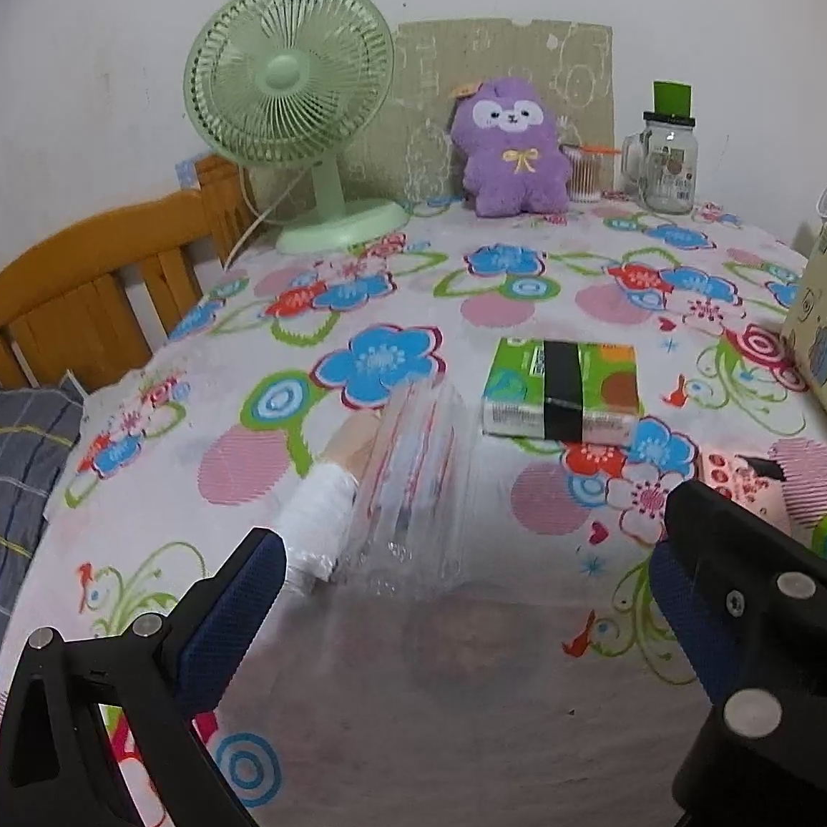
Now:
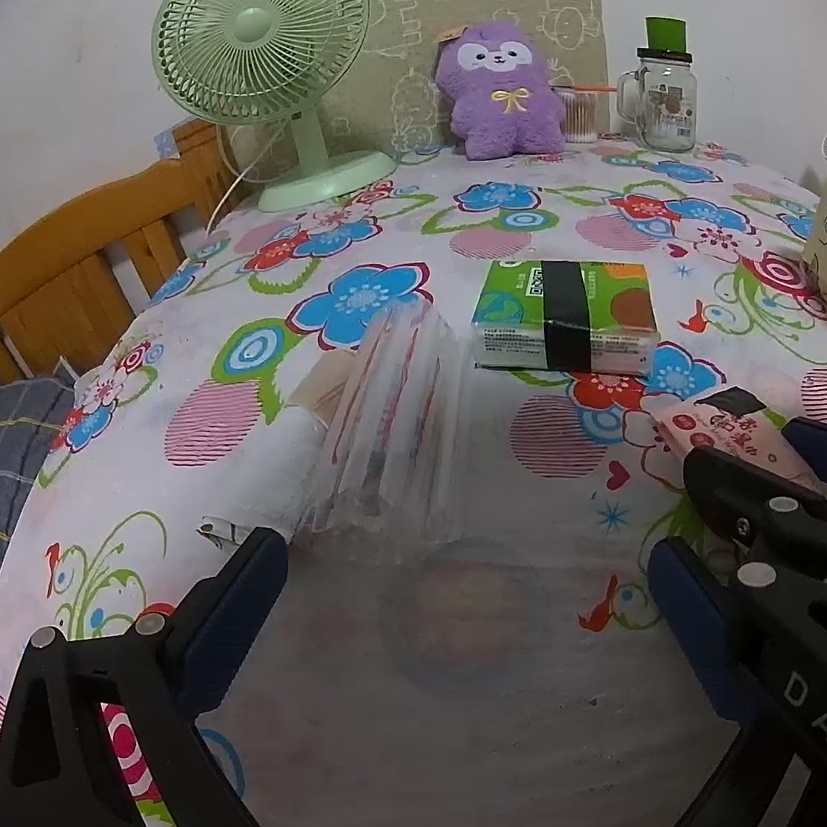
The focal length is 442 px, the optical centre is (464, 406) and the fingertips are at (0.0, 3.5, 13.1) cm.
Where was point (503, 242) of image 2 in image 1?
[509, 312]
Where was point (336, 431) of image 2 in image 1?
[368, 488]
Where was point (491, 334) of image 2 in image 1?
[498, 408]
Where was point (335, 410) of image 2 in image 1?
[365, 468]
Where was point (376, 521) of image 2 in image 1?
[404, 565]
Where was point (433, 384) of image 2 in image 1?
[448, 450]
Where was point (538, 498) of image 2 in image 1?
[532, 549]
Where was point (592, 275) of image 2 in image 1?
[587, 357]
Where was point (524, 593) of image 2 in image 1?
[519, 625]
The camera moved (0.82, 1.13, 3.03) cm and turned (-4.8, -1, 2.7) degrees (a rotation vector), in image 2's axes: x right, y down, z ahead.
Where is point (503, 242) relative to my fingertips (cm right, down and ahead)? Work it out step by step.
In image 1: (509, 312)
Lens distortion: too large to triangulate
Depth by eye: about 27.1 cm
Right of the camera: about 2.5 cm
Down from the camera: about -10.6 cm
Offset = (right, down, depth) - fingertips = (2.5, -10.6, 27.1) - (0.0, 3.5, 13.1) = (2.5, -14.1, 14.0) cm
Is that point where the fingertips would close? no
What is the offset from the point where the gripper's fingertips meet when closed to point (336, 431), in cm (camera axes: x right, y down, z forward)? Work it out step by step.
In image 1: (368, 488)
Lens distortion: small
Corrected for the turn = (368, 488) rotated by (4.8, 1, -2.7) degrees = (380, 454)
Parallax in x = 380 - 336 = 44 px
Pixels from centre = 380 - 464 = -84 px
Depth = (focal length * move right - pixels from centre * move ahead) / parallax = (442 * 0.82 - (-84) * 3.03) / 44 = (362.44 - (-254.52)) / 44 = 616.96 / 44 = 14.0 cm
Right of the camera = (x - centre x) * depth / focal length = (336 - 464) * 14.0 / 442 = -4.1 cm
Down from the camera = (y - centre y) * depth / focal length = (431 - 406) * 14.0 / 442 = 0.8 cm
Offset = (right, down, depth) - fingertips = (-4.1, 0.8, 14.0) - (0.0, 3.5, 13.1) = (-4.1, -2.7, 0.9) cm
Is that point where the fingertips would close? no
